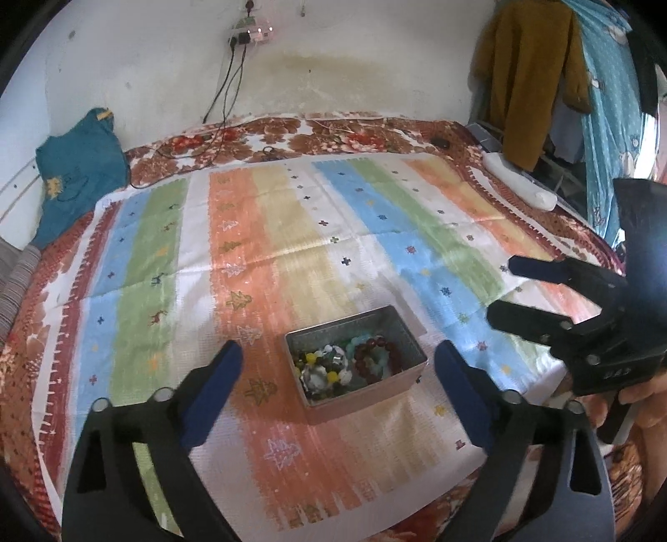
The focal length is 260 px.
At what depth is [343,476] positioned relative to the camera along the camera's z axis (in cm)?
21.0

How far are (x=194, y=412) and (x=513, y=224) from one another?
0.867 m

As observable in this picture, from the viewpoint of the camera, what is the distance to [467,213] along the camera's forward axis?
2.124 feet

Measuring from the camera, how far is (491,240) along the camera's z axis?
0.566m

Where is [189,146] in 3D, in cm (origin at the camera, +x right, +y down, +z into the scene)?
(-54.8, -47.4, 74.3)

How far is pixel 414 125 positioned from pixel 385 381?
1188mm

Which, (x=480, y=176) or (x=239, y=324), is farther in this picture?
(x=480, y=176)

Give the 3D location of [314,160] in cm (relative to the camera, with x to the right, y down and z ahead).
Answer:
(-7.7, -36.9, 76.4)

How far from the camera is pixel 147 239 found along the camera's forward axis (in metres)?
0.437

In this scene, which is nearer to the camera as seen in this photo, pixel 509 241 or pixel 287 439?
pixel 287 439

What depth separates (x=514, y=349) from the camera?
346mm

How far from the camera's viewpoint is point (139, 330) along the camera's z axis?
0.301 m

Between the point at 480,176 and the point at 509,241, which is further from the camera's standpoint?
the point at 480,176

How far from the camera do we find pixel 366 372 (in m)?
0.303

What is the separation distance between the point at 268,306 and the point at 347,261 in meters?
0.161

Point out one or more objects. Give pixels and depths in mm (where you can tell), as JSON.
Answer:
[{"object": "small open metal tin", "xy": [413, 350], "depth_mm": 279}, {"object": "striped cloth", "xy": [292, 234], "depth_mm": 491}, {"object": "dark red bead bracelet", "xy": [377, 350]}]

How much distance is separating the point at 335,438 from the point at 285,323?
0.174m

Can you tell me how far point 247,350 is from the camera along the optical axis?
0.314 m
